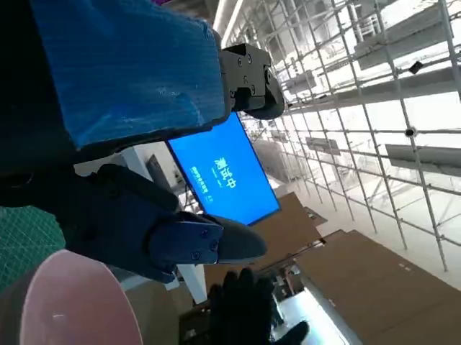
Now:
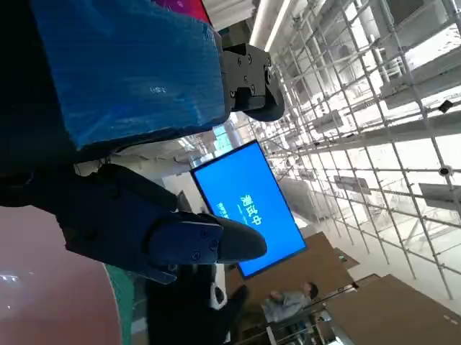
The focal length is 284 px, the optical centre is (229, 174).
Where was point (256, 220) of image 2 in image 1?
[231, 183]
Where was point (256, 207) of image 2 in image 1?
[230, 170]
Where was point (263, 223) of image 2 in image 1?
[238, 186]
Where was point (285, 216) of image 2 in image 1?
[260, 179]
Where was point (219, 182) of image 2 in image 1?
[192, 145]
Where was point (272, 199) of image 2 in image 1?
[247, 162]
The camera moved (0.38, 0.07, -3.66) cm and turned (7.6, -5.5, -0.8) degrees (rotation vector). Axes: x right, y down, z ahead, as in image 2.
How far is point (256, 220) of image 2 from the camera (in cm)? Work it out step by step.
Match in image 1: (231, 183)
Lens distortion: small
Corrected for the turn = (231, 183) rotated by (-7.6, 5.5, 0.8) degrees = (258, 221)
Disparity in x = 258 - 256 = 2 px, too small to triangulate
Depth by eye ~ 137.2 cm
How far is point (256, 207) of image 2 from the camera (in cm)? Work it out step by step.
Match in image 1: (230, 170)
Lens distortion: small
Corrected for the turn = (230, 170) rotated by (-7.6, 5.5, 0.8) degrees = (257, 208)
Disparity in x = 257 - 256 = 1 px, too small to triangulate
Depth by eye ~ 137.4 cm
